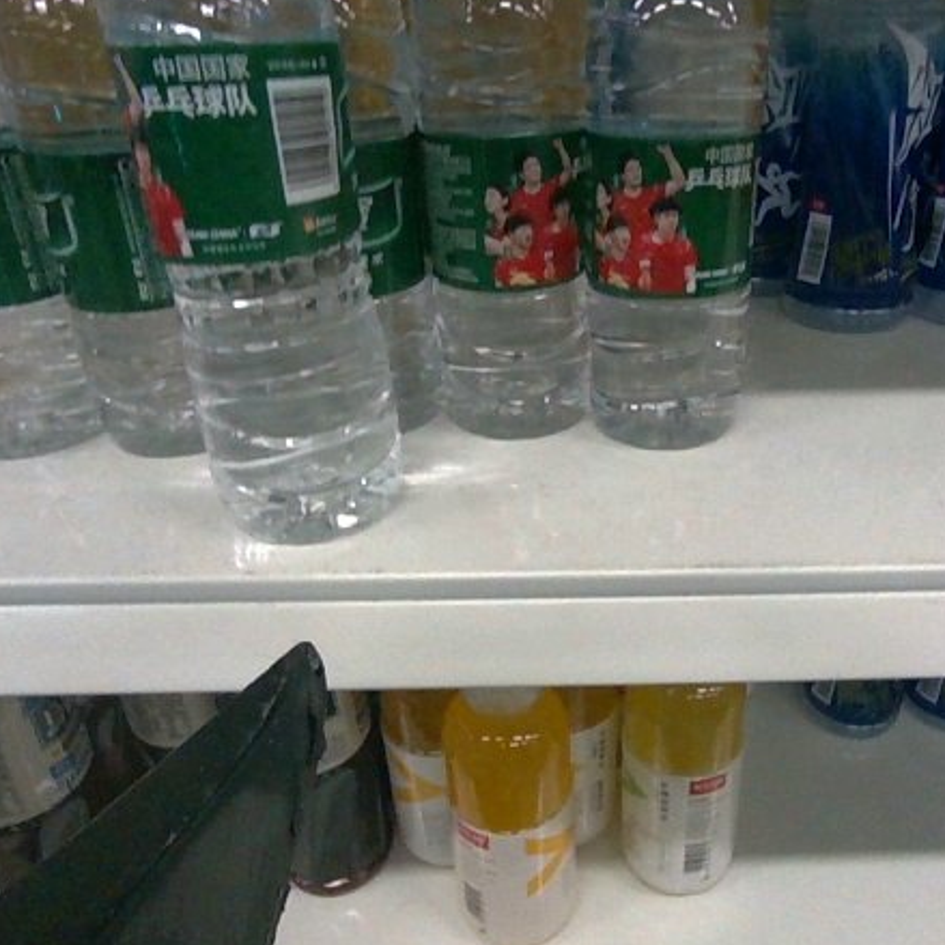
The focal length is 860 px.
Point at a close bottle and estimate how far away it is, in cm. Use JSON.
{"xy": [222, 39], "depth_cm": 20.9}
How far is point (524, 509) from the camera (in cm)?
30.2
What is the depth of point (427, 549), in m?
0.279
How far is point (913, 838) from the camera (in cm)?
52.4
